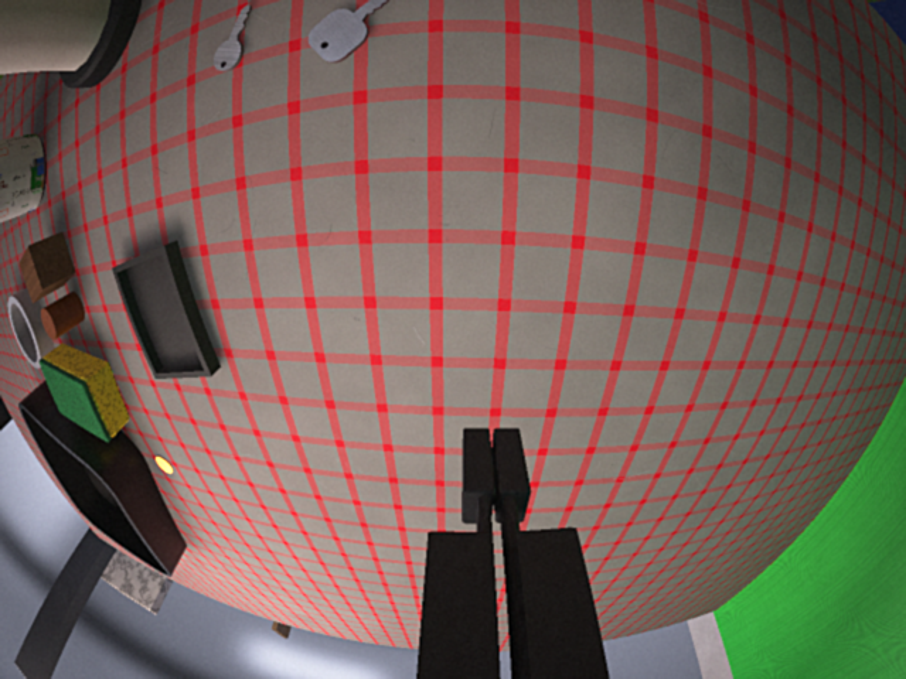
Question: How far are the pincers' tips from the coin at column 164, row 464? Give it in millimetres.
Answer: 369 millimetres

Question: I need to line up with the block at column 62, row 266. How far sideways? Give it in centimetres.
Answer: left 33.9 centimetres

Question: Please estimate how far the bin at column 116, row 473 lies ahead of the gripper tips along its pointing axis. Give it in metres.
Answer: 0.055 metres

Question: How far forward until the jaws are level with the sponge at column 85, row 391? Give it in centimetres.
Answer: 5.7 centimetres

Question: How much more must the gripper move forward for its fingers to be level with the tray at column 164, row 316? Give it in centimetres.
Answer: 9.0 centimetres

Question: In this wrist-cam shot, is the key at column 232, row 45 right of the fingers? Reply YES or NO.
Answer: NO

